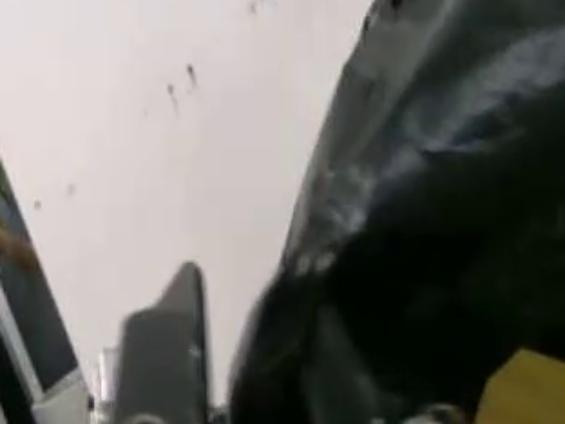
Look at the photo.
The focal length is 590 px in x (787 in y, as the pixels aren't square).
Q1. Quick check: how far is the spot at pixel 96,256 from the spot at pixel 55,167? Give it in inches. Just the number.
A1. 3.9

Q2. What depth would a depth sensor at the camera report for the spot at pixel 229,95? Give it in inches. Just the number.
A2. 22.7

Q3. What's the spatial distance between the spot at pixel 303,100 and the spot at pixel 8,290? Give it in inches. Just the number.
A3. 48.0

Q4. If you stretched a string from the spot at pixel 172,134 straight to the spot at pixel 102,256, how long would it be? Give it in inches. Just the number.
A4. 6.7

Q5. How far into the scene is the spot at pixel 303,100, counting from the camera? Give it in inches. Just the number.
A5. 21.3

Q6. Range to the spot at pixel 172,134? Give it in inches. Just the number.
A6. 24.4

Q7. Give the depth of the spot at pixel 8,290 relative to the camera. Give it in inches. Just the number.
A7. 58.0

